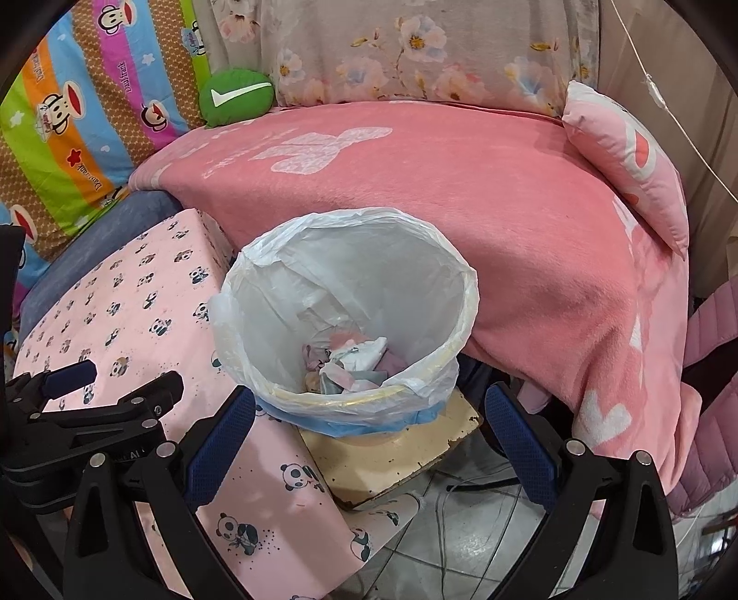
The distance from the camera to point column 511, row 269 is 10.8 in.
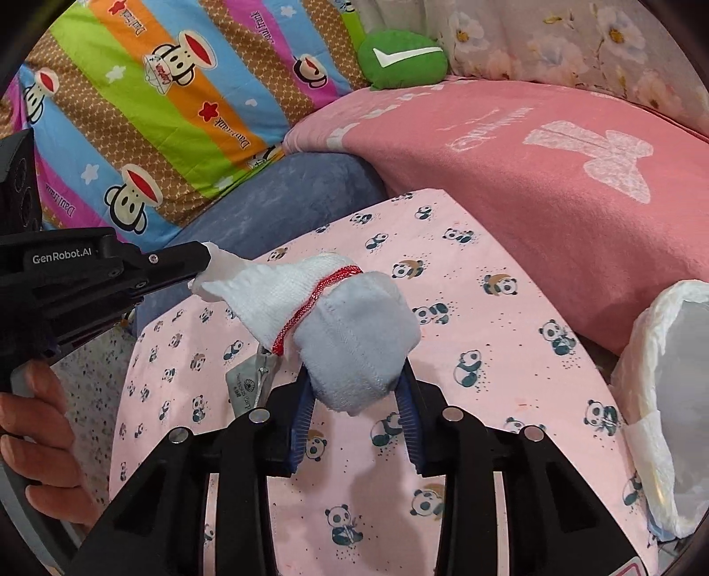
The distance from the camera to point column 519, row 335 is 7.9 in.
